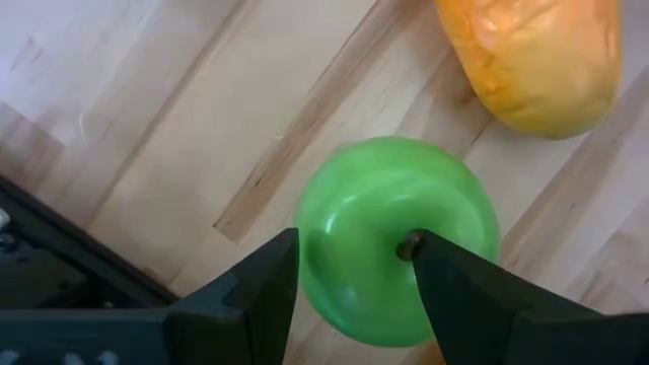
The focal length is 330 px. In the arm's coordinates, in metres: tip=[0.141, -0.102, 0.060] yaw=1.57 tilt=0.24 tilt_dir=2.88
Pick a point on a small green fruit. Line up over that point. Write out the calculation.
Small green fruit: pixel (394, 238)
Where the gripper would land: (357, 243)
Error right in the image: about 0.011 m
Error up in the image: about 0.003 m
Image right, in the arm's axes = (cos(yaw), sin(yaw)) = (cos(1.57), sin(1.57)) = (0.001, 1.000)
Image up, in the arm's axes = (-sin(yaw), cos(yaw)) = (-1.000, 0.001)
Move = error right * image right + error up * image up = 0.011 * (0.001, 1.000) + 0.003 * (-1.000, 0.001) = (-0.003, 0.011) m
New position = tip + move = (0.141, -0.102) + (-0.003, 0.011) = (0.138, -0.091) m
Length of the move = sqrt((-0.003)^2 + 0.011^2) = 0.011 m
Lined up before moving (within 0.02 m)? 0.011 < 0.02, so yes
